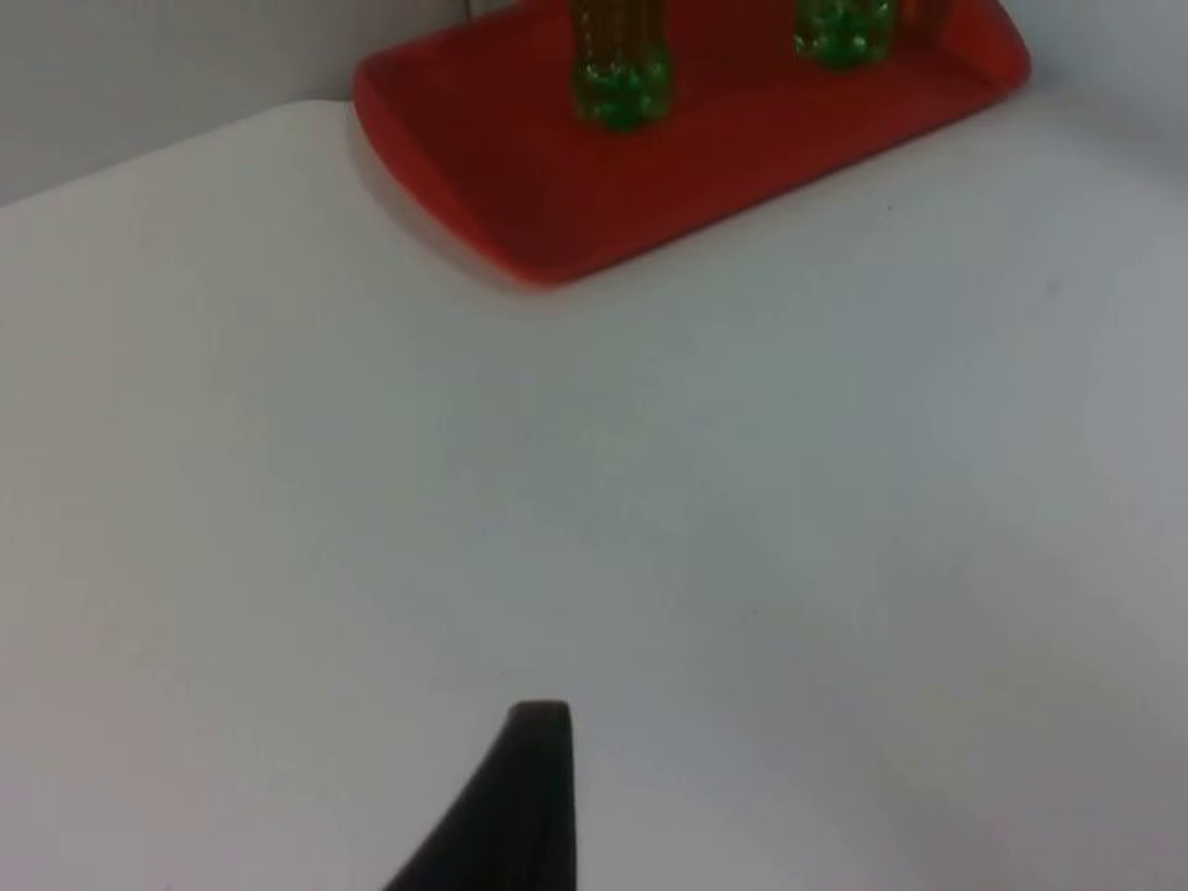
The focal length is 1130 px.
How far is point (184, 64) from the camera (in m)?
0.683
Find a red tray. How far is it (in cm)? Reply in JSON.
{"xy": [464, 110], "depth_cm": 71.2}
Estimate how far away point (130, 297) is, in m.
0.624
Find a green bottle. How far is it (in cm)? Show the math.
Pixel: (839, 32)
Opposite edges: (797, 34), (893, 34)
Size in pixels = 893 − 797 = 96 px
Physical size ≈ 5.8 cm
Depth = focal length × physical size / size in pixels = 1130 × 5.8 / 96 = 68.3 cm
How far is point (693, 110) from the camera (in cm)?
69.7
